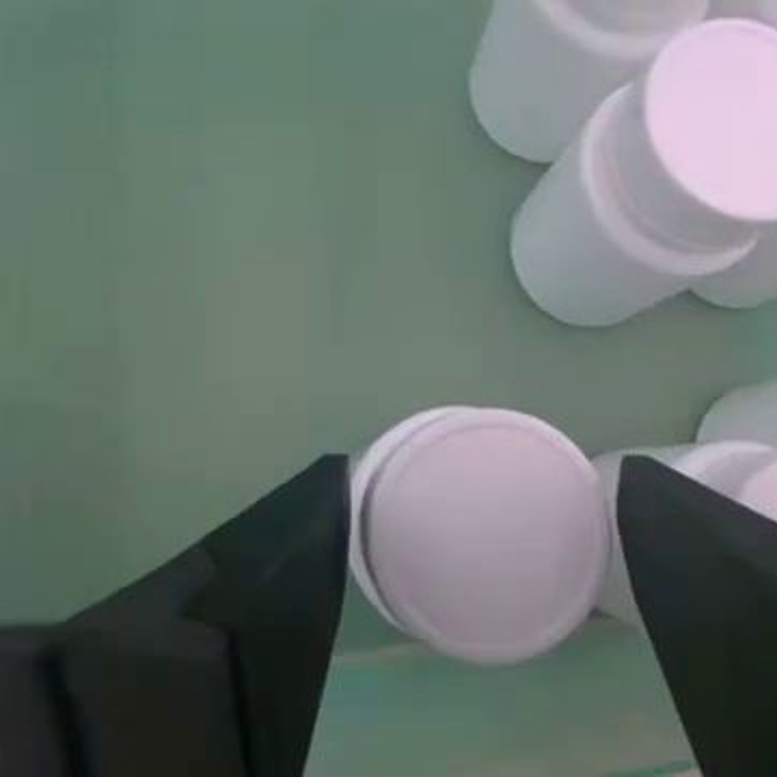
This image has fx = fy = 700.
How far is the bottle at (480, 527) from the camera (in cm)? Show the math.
Physical span ≈ 3.5 cm
Opposite edges: (477, 661), (484, 408)
Span in the image = √((484 - 477)² + (661 - 408)²) = 253 px
Depth = focal length · physical span / span in the image = 700 · 3.5 / 253 = 9.7 cm
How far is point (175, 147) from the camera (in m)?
0.169
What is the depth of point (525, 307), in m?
0.176
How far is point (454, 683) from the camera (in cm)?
16.0
